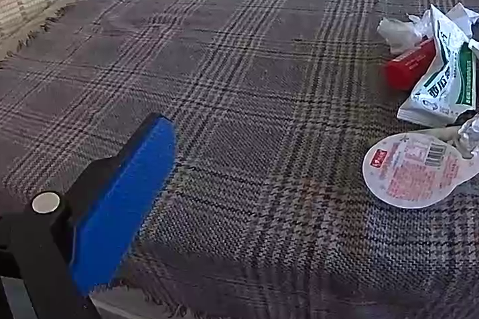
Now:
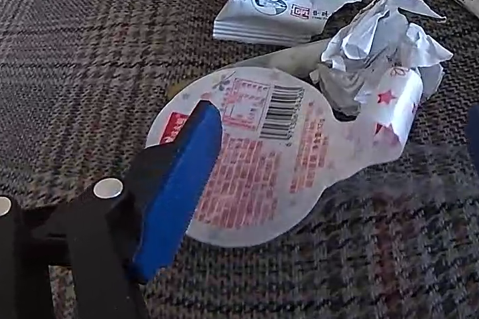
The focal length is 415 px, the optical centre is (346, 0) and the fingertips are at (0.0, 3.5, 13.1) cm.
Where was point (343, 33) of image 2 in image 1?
[469, 122]
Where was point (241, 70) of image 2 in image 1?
[414, 134]
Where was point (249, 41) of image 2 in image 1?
[416, 122]
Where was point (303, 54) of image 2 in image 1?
[444, 132]
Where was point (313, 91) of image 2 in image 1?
[451, 147]
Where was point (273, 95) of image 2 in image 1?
[431, 147]
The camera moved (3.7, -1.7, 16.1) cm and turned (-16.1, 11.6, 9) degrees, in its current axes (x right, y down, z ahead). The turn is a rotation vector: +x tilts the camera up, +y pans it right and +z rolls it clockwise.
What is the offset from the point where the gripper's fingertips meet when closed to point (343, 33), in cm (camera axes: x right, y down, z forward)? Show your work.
Same point in image 1: (469, 122)
Lens distortion: too large to triangulate
Depth ≈ 14.4 cm
Right of the camera = (x - centre x) · depth / focal length = (343 - 346) · 14.4 / 415 = -0.1 cm
Down from the camera = (y - centre y) · depth / focal length = (33 - 0) · 14.4 / 415 = 1.1 cm
From the fingertips = (right, down, depth) - fingertips = (-0.1, 1.1, 14.4) - (0.0, 3.5, 13.1) = (-0.1, -2.4, 1.3) cm
Would the fingertips close on that exact spot? no
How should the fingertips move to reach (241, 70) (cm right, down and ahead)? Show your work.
Same point in image 1: (414, 134)
Lens distortion: too large to triangulate
Depth ≈ 15.1 cm
Right of the camera ≈ -3.9 cm
Down from the camera ≈ 2.7 cm
From the fingertips = (right, down, depth) - fingertips = (-3.9, 2.7, 15.1) - (0.0, 3.5, 13.1) = (-3.9, -0.8, 2.0) cm
Would the fingertips close on that exact spot? no
